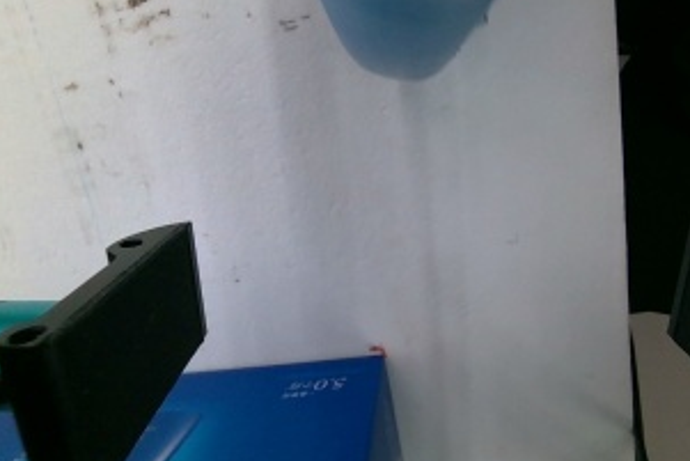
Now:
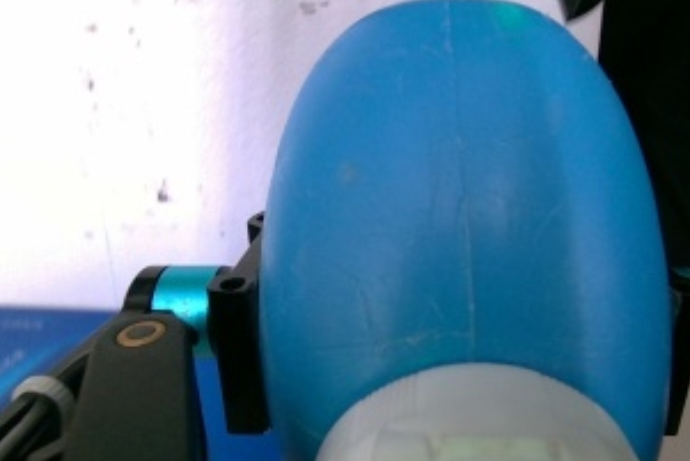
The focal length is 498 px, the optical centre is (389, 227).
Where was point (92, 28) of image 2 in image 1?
[73, 87]
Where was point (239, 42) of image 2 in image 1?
[223, 74]
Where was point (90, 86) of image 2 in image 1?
[79, 145]
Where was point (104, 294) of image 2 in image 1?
hidden
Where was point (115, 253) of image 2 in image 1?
hidden
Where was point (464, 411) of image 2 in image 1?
out of view
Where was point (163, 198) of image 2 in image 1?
hidden
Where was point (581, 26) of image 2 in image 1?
out of view
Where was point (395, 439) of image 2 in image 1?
out of view
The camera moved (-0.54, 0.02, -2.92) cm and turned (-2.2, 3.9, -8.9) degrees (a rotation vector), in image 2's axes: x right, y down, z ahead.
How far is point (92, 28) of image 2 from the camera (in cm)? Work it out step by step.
Match in image 1: (73, 87)
Lens distortion: small
Corrected for the turn = (73, 87) rotated by (2.2, -3.9, 8.9) degrees = (48, 6)
Disparity in x = 48 - 92 = -44 px
Pixels from centre = 48 - 389 = -341 px
Depth = (focal length * move right - pixels from centre * move ahead) / disparity = (498 * (-0.54) - (-341) * (-2.92)) / (-44) = (-268.92 - 995.72) / (-44) = -1264.64 / (-44) = 28.7 cm
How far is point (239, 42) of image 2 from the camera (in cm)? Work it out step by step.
Match in image 1: (223, 74)
Lens distortion: small
Corrected for the turn = (223, 74) rotated by (2.2, -3.9, 8.9) degrees = (210, 21)
Disparity in x = 210 - 239 = -29 px
Pixels from centre = 210 - 389 = -179 px
Depth = (focal length * move right - pixels from centre * move ahead) / disparity = (498 * (-0.54) - (-179) * (-2.92)) / (-29) = (-268.92 - 522.68) / (-29) = -791.6 / (-29) = 27.3 cm
